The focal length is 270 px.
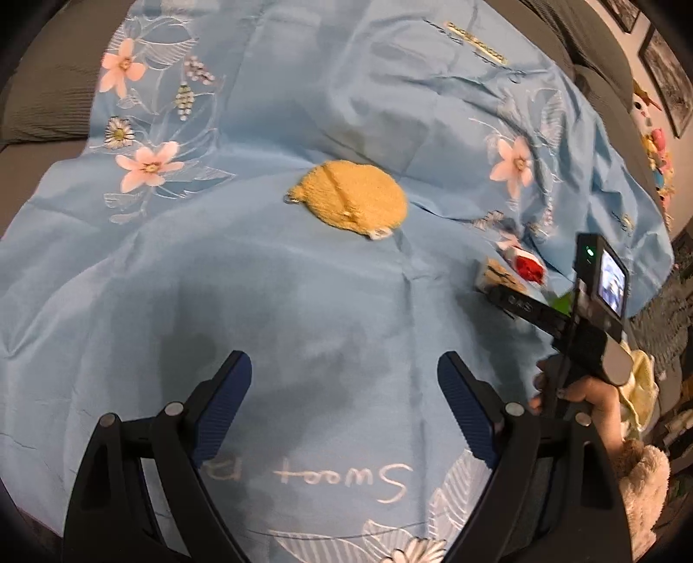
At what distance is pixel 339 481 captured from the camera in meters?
0.14

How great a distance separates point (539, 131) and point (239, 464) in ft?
1.66

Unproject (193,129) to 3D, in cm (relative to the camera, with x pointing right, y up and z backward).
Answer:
(-21.4, 21.4, -27.9)

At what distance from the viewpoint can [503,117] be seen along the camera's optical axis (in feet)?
0.87

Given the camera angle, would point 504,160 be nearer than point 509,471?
No

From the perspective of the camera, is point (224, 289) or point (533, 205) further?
point (533, 205)

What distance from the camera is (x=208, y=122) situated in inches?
10.87

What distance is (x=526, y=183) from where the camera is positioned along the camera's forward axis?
1.026 feet

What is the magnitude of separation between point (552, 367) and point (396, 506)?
16.9 cm

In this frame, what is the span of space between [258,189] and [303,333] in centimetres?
17.0

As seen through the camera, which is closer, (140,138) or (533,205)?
(140,138)

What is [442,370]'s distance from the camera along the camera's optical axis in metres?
0.11

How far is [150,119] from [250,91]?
0.16 metres

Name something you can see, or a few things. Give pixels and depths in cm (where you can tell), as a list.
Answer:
- pack (498, 272): 28.0 cm
- blue flowered sheet (259, 303): 19.4 cm
- fluffy sleeve (641, 485)

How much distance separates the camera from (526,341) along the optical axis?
0.26 meters

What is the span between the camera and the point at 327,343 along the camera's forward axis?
0.19 meters

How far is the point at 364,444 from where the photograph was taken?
0.15 meters

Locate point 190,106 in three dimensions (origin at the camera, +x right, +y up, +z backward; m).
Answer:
(-0.214, 0.242, -0.256)
